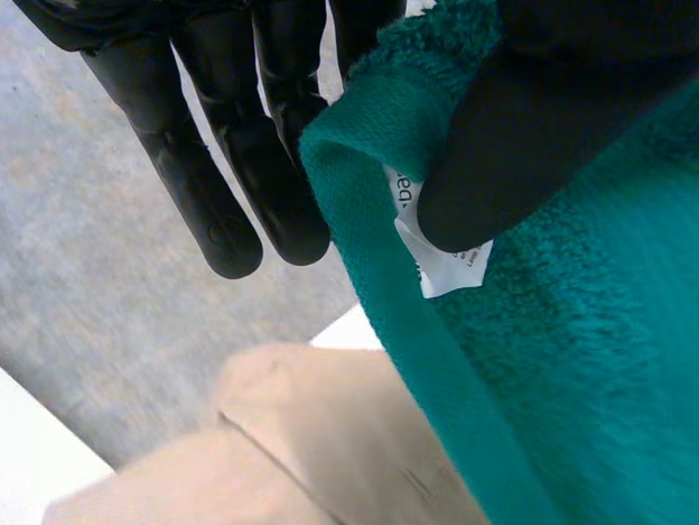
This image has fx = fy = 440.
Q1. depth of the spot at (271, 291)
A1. Depth: 642 mm.

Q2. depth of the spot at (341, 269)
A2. Depth: 669 mm.

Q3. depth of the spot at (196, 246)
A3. Depth: 603 mm.

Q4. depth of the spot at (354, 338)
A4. Depth: 588 mm.

